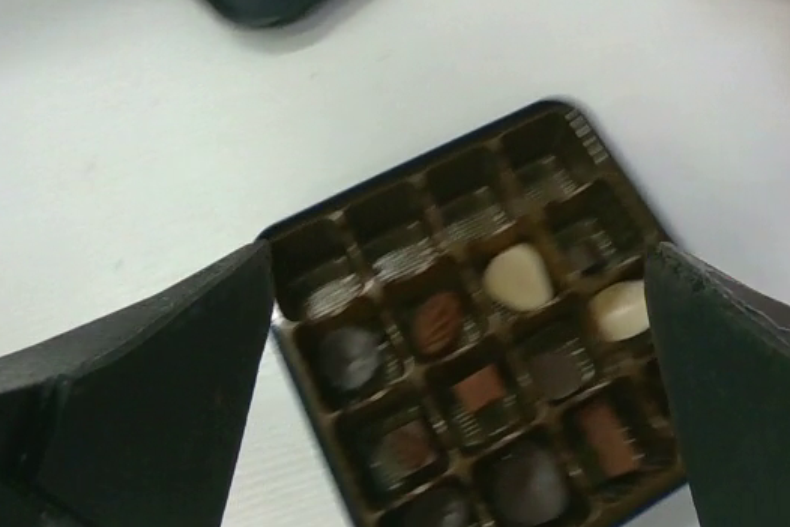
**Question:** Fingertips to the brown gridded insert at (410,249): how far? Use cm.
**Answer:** Approximately 19.8 centimeters.

